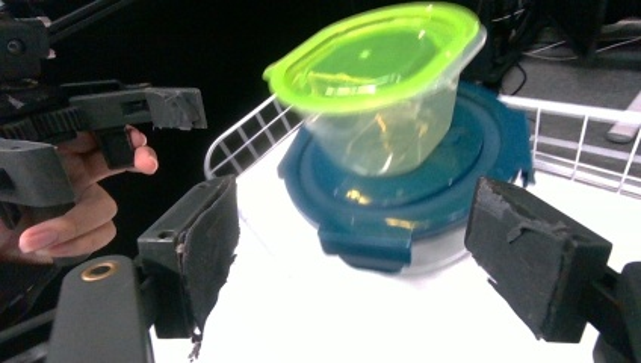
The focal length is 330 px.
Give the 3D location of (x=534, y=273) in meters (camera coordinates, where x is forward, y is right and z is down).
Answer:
(0.073, 0.048, 0.020)

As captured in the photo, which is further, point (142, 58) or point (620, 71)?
point (620, 71)

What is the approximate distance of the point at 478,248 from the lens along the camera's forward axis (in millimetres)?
94

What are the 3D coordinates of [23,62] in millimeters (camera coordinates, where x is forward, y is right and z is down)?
(192, -174, -71)

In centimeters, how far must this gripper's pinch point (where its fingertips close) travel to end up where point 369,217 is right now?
6.7

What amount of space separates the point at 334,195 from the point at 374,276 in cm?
26.4

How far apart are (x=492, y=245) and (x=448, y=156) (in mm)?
107

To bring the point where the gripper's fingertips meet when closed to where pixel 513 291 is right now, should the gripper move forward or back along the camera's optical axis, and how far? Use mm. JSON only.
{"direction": "back", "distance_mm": 32}

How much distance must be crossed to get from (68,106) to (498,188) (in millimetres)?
223

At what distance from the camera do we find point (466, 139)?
19.1cm

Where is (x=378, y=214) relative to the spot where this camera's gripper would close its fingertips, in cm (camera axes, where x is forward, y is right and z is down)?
(6.2, 2.3, 0.9)

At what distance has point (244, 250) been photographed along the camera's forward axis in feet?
1.83

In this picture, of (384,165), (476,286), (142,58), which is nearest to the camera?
(384,165)

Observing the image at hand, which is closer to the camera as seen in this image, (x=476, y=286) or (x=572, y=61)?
(x=476, y=286)

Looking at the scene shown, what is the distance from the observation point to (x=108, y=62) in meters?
0.88

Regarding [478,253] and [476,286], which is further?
[476,286]

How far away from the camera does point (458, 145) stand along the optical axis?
0.623 feet

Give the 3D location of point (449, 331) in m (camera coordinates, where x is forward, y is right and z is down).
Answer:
(0.349, 0.140, 0.160)

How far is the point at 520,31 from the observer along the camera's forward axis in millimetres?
1548

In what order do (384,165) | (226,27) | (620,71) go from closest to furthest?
1. (384,165)
2. (226,27)
3. (620,71)

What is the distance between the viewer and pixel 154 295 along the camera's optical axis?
0.07 m

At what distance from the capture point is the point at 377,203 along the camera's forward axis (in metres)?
0.18

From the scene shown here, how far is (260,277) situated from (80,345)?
0.48 metres

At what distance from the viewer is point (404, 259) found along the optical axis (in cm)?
16.0

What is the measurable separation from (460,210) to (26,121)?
9.11 inches

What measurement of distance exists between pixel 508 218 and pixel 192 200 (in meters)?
0.08

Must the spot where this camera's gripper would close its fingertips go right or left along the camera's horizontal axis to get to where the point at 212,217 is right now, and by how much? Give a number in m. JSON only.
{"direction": "left", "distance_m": 0.034}
